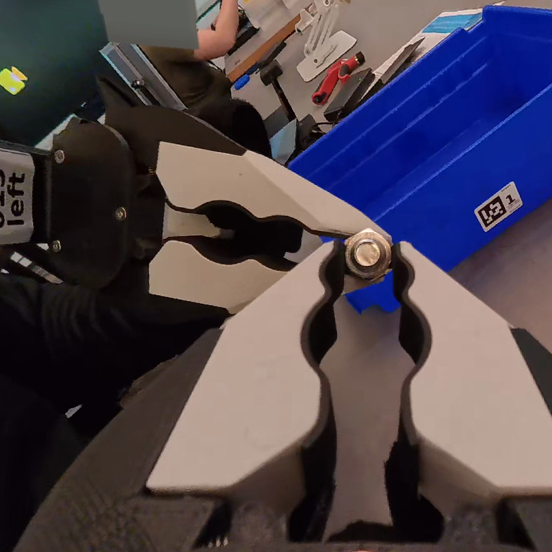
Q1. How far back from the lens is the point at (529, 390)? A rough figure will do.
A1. 3in

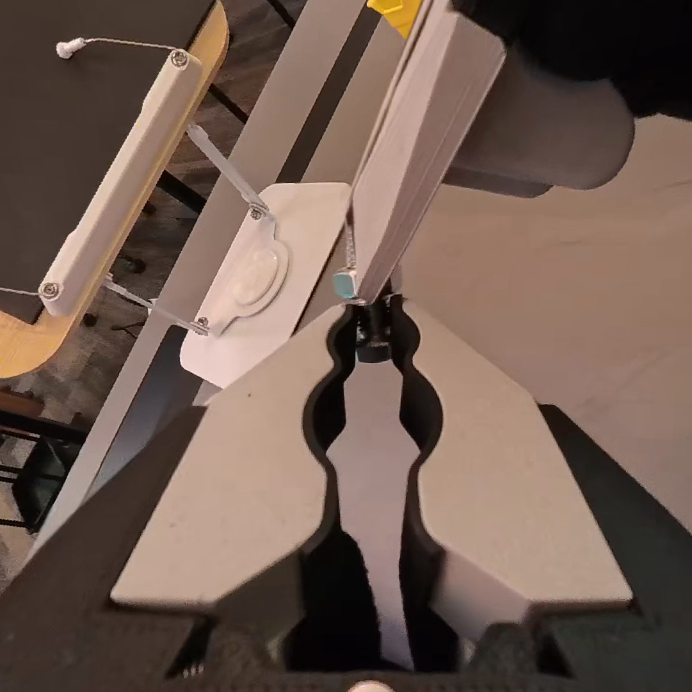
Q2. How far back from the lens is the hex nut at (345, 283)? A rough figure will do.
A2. 5in

